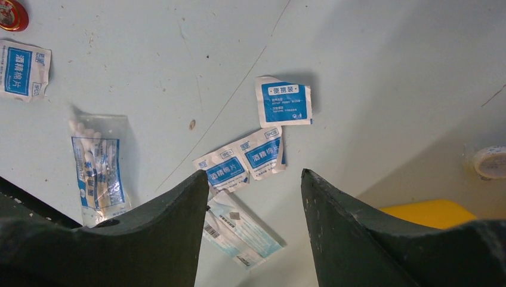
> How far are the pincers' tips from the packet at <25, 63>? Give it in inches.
Estimated at 9.3 inches.
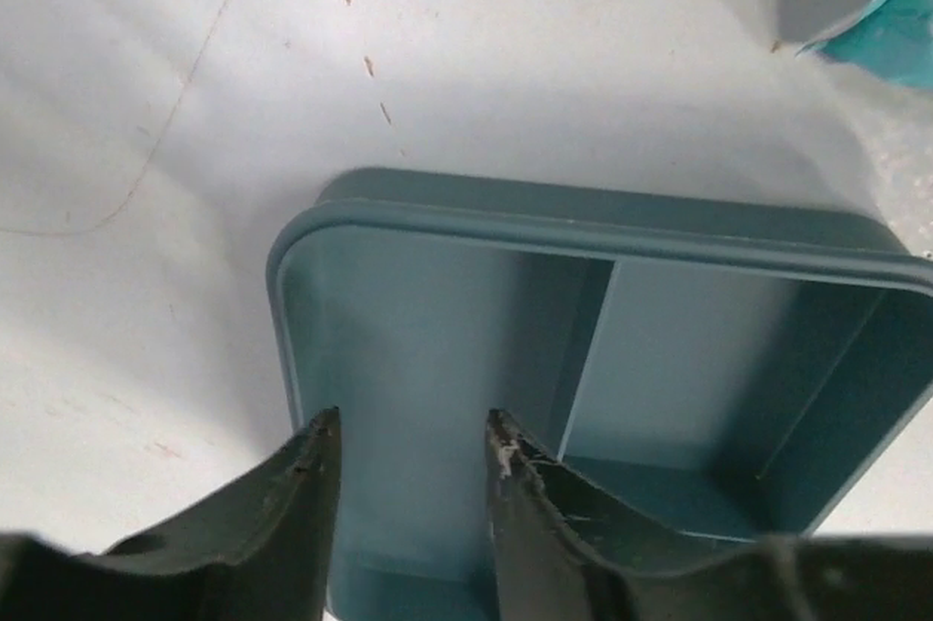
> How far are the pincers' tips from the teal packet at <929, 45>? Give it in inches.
Estimated at 4.7 inches.
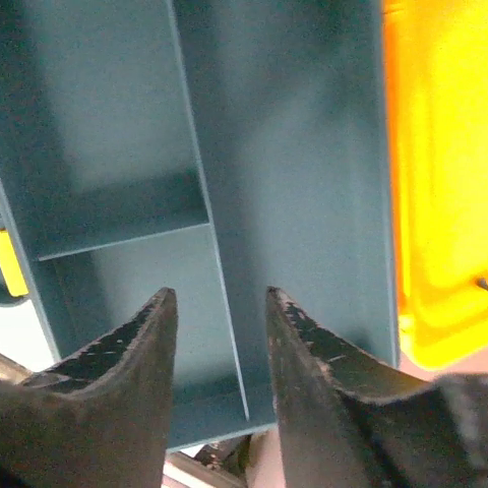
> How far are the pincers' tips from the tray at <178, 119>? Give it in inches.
Estimated at 3.1 inches.
